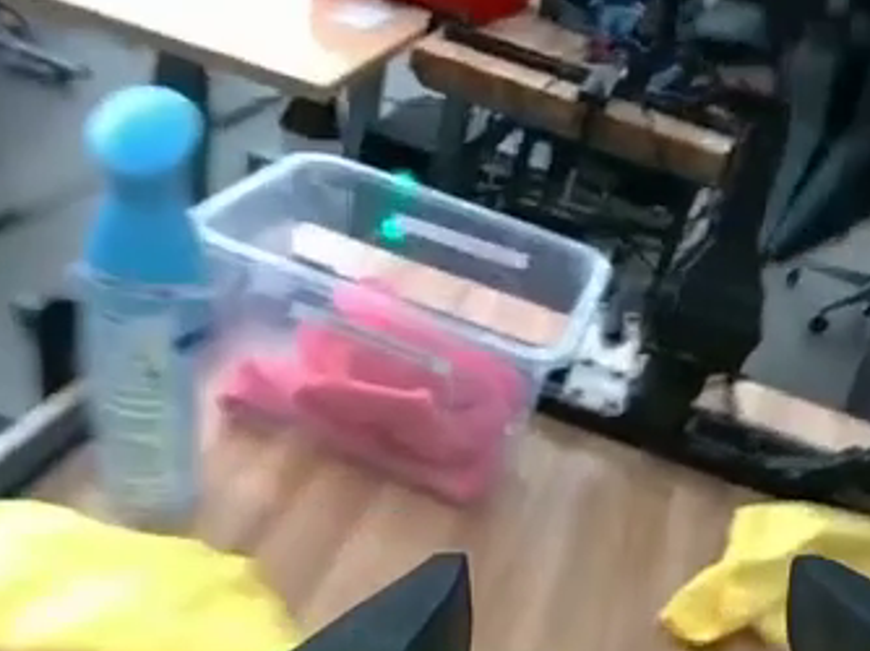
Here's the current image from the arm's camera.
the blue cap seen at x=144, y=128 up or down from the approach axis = up
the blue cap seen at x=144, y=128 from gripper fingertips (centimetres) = 39
